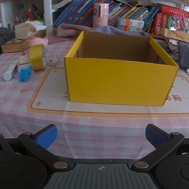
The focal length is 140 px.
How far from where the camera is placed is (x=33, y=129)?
0.316 metres

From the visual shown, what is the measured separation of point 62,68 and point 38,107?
0.612ft

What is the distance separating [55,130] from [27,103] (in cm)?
24.8

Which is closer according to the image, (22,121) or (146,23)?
(22,121)

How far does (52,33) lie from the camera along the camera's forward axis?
0.671 metres

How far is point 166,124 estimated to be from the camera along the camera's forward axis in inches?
11.13

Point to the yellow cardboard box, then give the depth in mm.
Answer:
(121, 78), 283 mm

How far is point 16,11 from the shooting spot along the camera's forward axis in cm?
85.6

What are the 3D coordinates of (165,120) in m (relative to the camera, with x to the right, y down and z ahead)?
(0.169, 0.063, 0.293)

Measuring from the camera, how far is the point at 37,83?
0.391 metres

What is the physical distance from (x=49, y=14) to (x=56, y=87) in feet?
1.811

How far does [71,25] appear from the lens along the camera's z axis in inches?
25.72

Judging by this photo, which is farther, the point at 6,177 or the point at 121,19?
the point at 121,19

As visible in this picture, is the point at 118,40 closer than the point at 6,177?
No

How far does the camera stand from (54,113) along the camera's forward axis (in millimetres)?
307

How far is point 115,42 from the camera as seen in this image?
1.442 feet

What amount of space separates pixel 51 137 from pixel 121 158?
32.4 centimetres

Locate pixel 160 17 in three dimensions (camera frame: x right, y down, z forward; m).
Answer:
(0.416, -0.488, 0.698)
